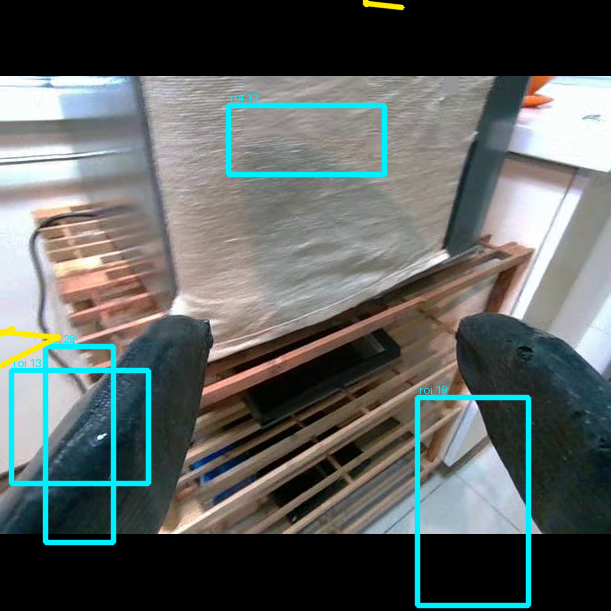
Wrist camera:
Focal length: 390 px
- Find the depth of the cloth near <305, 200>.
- 30.5 cm
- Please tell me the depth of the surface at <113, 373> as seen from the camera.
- 6.8 cm
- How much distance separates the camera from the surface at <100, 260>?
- 49.4 cm
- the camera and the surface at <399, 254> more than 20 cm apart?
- yes
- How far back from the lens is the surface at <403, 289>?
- 47.3 cm
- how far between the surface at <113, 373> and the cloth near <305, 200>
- 25.7 cm
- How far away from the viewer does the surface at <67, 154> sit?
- 60.0 cm
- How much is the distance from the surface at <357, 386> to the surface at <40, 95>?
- 62.7 cm
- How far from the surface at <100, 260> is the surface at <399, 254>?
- 37.5 cm
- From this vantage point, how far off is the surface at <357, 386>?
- 59.2 cm
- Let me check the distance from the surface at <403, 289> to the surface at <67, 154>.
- 55.4 cm
